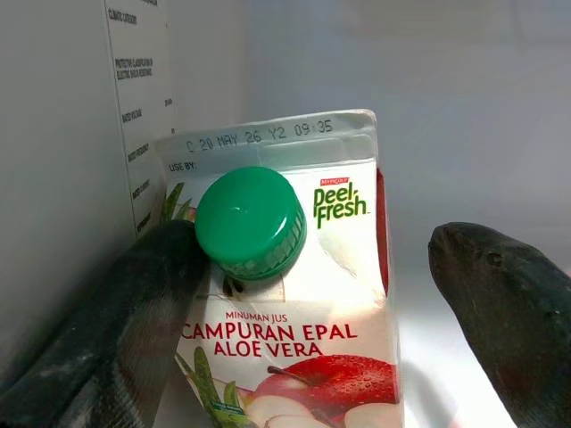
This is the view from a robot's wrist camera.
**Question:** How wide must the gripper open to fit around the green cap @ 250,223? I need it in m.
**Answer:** Maybe 0.025 m.

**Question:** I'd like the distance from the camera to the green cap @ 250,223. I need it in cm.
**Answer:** Somewhere near 8.2 cm.

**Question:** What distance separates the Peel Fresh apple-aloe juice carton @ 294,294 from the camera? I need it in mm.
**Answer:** It's about 87 mm away.

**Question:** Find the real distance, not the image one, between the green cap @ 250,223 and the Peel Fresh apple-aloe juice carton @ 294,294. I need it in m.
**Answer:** Close to 0.021 m.

